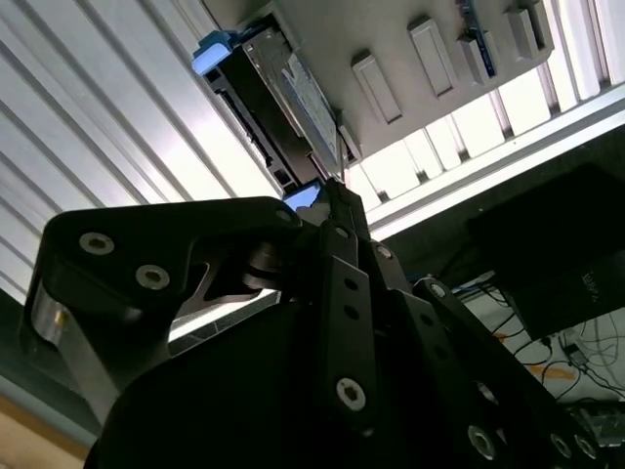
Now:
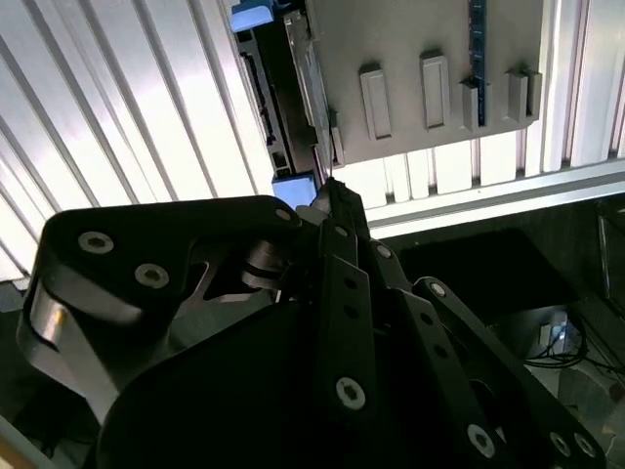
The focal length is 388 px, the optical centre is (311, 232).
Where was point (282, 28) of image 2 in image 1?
[244, 56]
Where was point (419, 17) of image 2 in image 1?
out of view
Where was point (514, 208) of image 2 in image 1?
[560, 148]
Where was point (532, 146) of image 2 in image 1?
[559, 77]
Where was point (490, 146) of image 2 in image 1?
[512, 92]
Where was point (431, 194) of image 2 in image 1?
[464, 161]
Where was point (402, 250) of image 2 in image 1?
[468, 220]
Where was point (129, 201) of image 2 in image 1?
hidden
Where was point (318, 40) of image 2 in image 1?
[299, 49]
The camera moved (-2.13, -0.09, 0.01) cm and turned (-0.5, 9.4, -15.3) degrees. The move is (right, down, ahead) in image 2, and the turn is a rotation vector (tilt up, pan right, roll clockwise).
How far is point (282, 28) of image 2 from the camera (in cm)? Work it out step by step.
Match in image 1: (244, 56)
Lens distortion: small
Corrected for the turn = (244, 56) rotated by (0.5, -9.4, 15.3) degrees = (229, 26)
Shift in x = 229 - 282 = -53 px
Pixels from centre = 229 - 311 = -82 px
Depth = (focal length × move right - pixels from centre × move ahead) / shift = (388 × (-2.13) - (-82) × 0.01) / (-53) = (-826.44 - (-0.82)) / (-53) = -825.62 / (-53) = 15.6 cm
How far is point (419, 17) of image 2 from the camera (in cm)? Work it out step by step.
Match in image 1: out of view, so can't triangulate
Depth ≈ 27.8 cm
